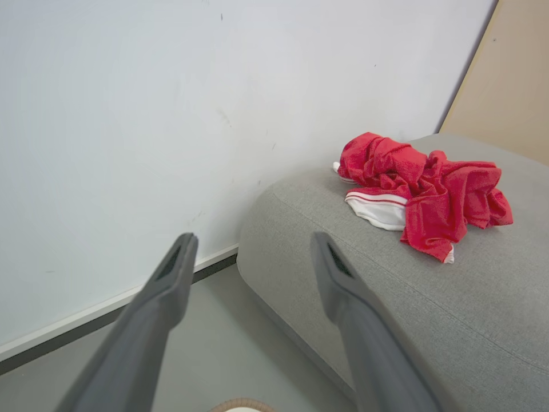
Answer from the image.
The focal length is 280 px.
Operator: Estimate the camera's range to point (432, 100). No need to be exact. Reply in plain English.
Robot: In camera coordinates, point (432, 100) has a depth of 1318 millimeters.
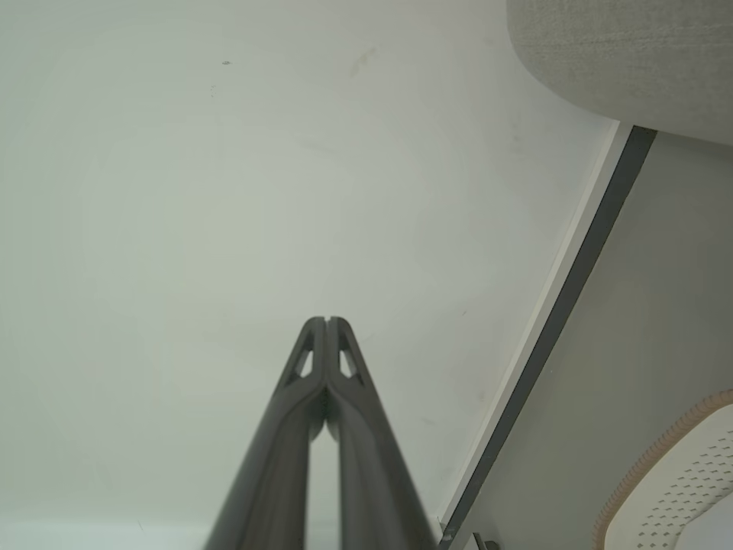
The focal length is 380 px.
Operator: Estimate the camera's range to point (299, 21). No need to be exact. Reply in plain English.
Robot: In camera coordinates, point (299, 21) has a depth of 440 millimeters.
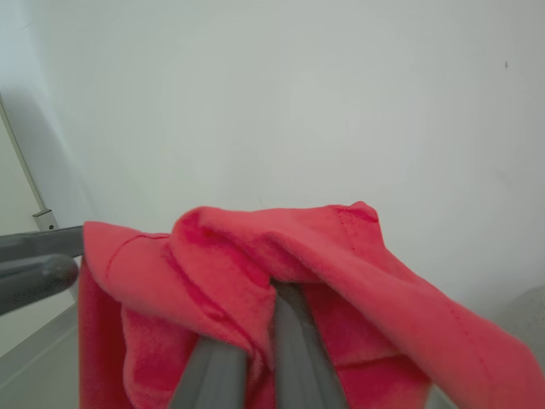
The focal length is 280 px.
Operator: Estimate the camera's range to point (529, 15). No need to be exact. Reply in plain English.
Robot: In camera coordinates, point (529, 15) has a depth of 355 millimeters.
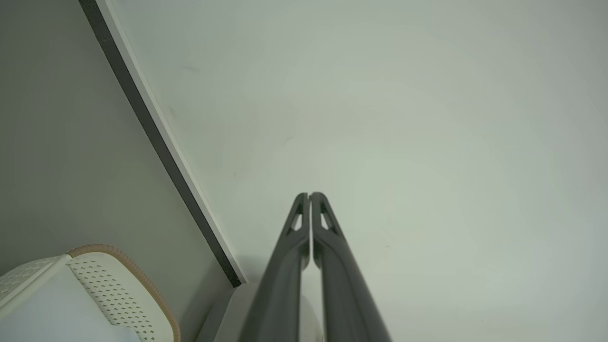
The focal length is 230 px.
Operator: Estimate the camera's range to point (539, 154). No need to be exact. Reply in plain English.
Robot: In camera coordinates, point (539, 154) has a depth of 538 millimeters.
